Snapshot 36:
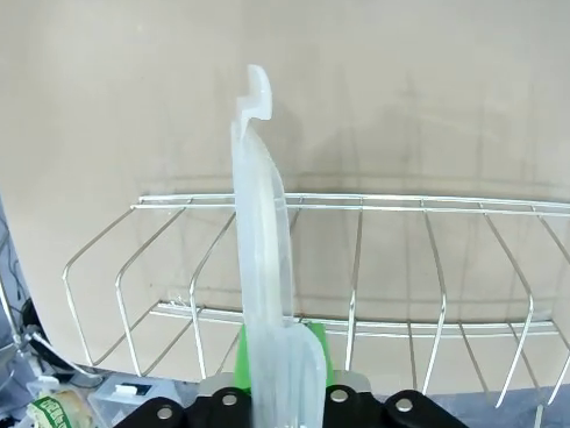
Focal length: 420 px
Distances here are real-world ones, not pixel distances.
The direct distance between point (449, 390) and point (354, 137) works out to 20.8cm.
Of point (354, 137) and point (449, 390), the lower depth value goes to point (354, 137).
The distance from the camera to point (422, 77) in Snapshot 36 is 22.2cm.
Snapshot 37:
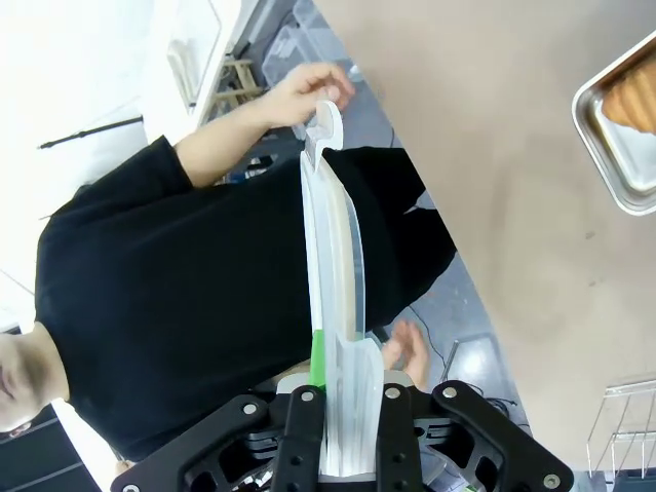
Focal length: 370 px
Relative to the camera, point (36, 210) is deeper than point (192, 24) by 152.1cm.
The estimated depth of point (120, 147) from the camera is 258.0cm.
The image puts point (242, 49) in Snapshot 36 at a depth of 23.4cm.
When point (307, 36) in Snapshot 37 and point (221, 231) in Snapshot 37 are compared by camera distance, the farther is point (307, 36) in Snapshot 37.
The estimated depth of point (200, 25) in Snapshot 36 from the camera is 23.1cm.
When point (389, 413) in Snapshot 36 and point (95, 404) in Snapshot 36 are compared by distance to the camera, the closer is point (389, 413) in Snapshot 36.
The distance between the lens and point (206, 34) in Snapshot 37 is 83.5cm.
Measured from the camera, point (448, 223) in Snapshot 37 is 49.4cm away.
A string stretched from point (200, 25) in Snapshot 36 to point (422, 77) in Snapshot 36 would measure 13.2cm.
